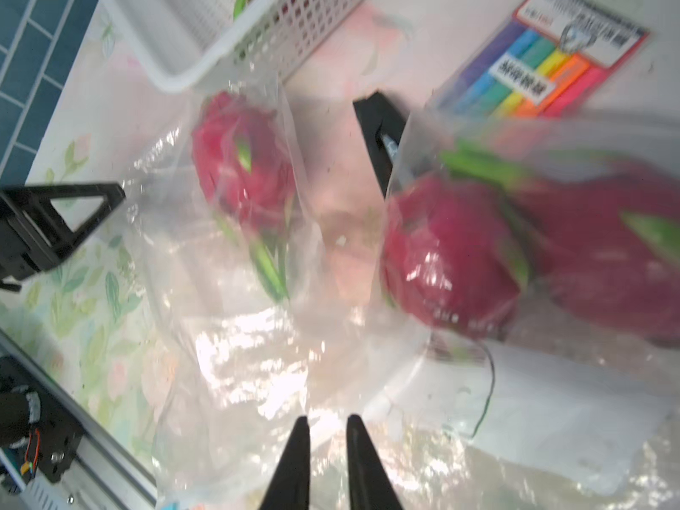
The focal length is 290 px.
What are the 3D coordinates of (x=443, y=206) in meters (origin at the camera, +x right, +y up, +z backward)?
(0.062, 0.027, -0.180)

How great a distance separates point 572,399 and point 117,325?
1.501 feet

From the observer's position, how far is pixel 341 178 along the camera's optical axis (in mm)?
303

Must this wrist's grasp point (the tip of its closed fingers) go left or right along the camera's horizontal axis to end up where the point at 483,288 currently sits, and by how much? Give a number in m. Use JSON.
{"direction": "right", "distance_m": 0.086}

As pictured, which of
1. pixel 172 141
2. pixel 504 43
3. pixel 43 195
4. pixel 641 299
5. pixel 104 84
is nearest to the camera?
pixel 641 299

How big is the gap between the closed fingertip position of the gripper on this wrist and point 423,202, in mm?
138

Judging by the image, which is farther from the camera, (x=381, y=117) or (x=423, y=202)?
(x=381, y=117)

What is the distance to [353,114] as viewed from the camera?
313 mm

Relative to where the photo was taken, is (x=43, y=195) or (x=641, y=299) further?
(x=43, y=195)

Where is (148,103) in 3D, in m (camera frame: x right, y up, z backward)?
(-0.281, 0.207, -0.407)

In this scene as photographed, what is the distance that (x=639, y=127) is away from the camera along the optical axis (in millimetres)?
242

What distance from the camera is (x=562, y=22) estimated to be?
0.851 ft

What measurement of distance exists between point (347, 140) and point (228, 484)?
1.150ft

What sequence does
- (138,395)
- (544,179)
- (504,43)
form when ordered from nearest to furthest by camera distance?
(544,179)
(504,43)
(138,395)

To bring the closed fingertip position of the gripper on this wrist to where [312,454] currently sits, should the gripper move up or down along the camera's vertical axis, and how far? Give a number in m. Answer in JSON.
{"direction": "down", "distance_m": 0.118}

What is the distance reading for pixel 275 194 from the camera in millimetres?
244

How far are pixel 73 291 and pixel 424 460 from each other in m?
0.48

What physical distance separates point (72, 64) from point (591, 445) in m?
0.85

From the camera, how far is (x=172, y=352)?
1.052ft

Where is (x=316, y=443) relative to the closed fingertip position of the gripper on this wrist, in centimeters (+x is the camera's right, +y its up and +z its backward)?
(-1.6, -10.9, -16.5)

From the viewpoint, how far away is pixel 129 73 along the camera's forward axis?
0.43 meters

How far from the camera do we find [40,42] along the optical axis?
0.47 meters

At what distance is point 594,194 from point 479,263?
7.3cm

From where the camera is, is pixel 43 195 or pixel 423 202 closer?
pixel 423 202

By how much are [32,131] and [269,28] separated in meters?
0.53

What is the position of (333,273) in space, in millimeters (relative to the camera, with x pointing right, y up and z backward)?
(-7, -17, -285)

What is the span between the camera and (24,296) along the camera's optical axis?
40.7 centimetres
